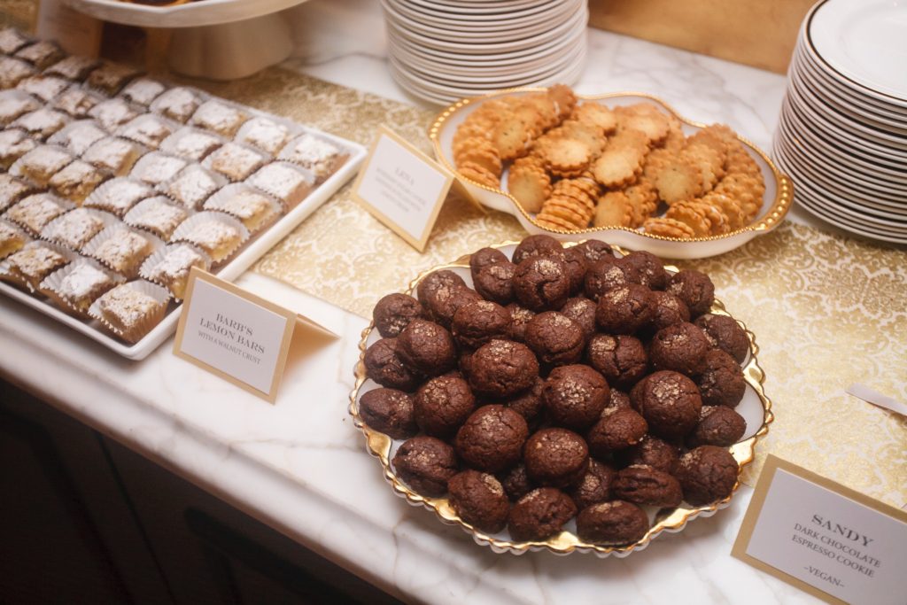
Does the chocolate cookie located at (492, 438) have a width larger than 3 cm? yes
Figure out the length of the white ceramic platter located at (619, 235). about 31.3 cm
At what distance from the camera does the gold scalloped platter located at (563, 539) appear? about 72.5 cm
What would you say the width of the gold scalloped platter located at (563, 539) is? about 27.3 cm
Any idea how wide the place card sign located at (236, 334) is? about 9.5 cm
What is the depth value of the white paper cupcake liner located at (64, 273)? about 95.6 cm
